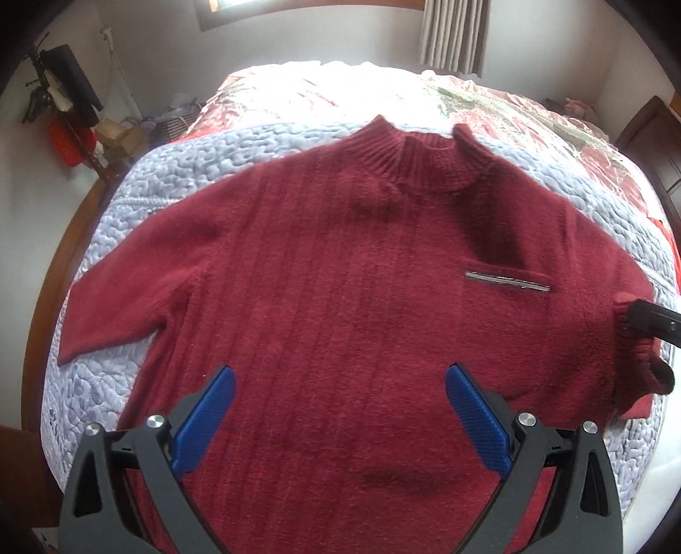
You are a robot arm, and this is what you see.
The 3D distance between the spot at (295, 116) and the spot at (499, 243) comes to thirty inches.
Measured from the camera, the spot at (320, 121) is twelve inches away.
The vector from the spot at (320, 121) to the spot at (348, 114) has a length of twenty inches.
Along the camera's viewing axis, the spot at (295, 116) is twenty-seven inches out.
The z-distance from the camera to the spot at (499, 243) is eight inches.
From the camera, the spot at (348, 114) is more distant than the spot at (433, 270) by eighteen inches.
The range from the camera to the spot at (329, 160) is ten inches.
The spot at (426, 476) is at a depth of six inches.
